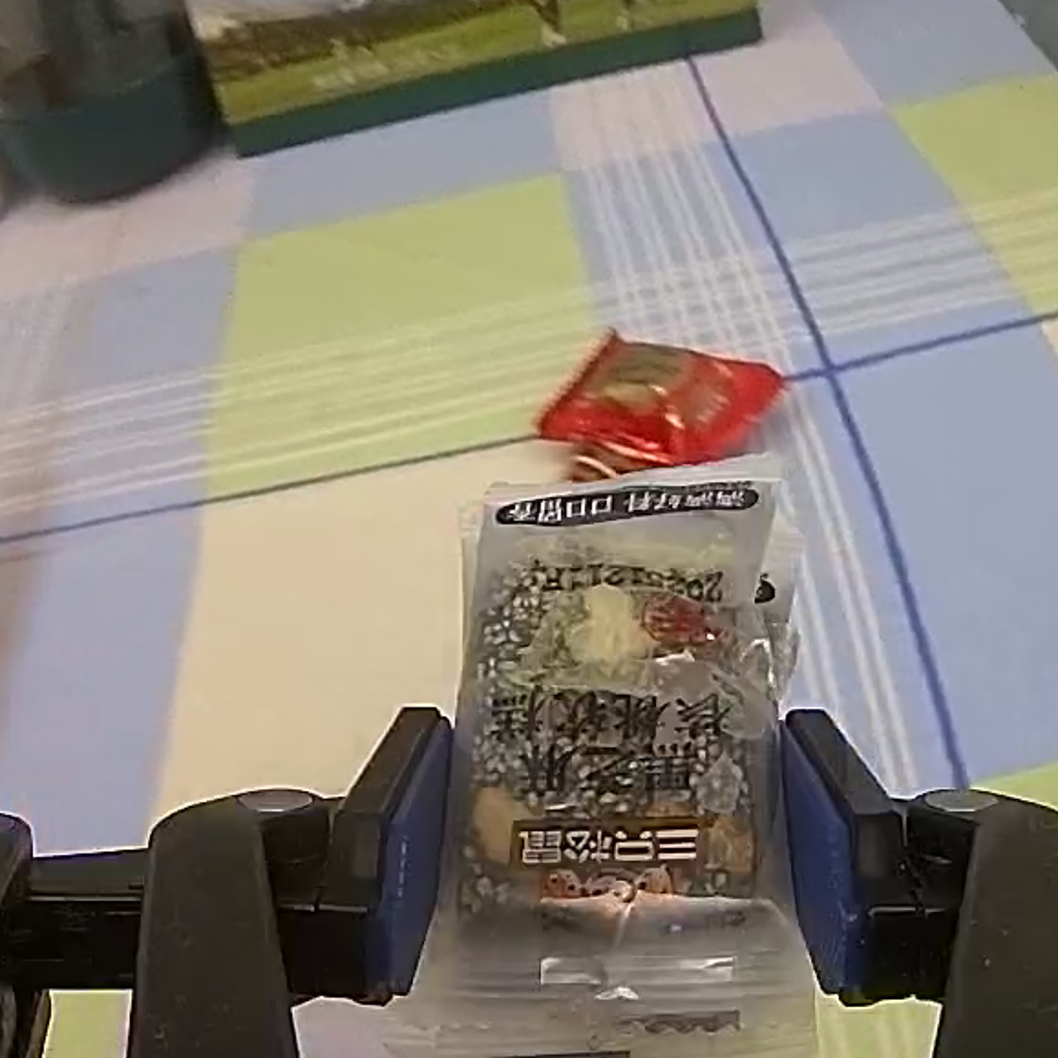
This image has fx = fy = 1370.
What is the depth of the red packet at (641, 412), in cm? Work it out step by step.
Real span ≈ 6.4 cm
Opposite edges: (556, 396), (748, 434)
Apparent span = √((748 − 556)² + (434 − 396)²) = 196 px
Distance from the camera = focal length × real span / apparent span = 1370 × 6.4 / 196 = 44.7 cm
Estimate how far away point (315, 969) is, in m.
0.092
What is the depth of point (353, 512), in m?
0.448
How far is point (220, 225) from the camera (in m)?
0.618
